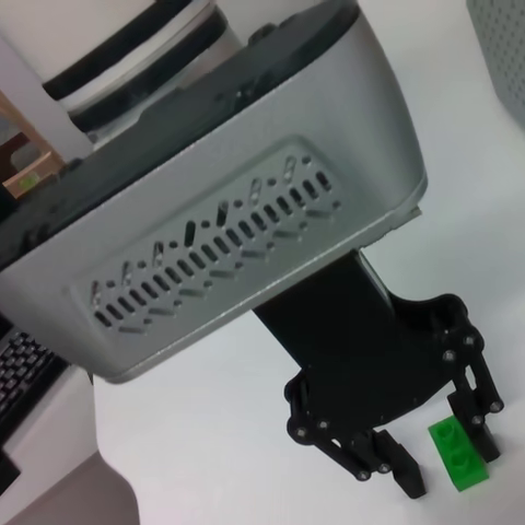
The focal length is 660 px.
| the small green studded block measured length | 3.1 centimeters |
| the small green studded block grasp width | 1.5 centimeters |
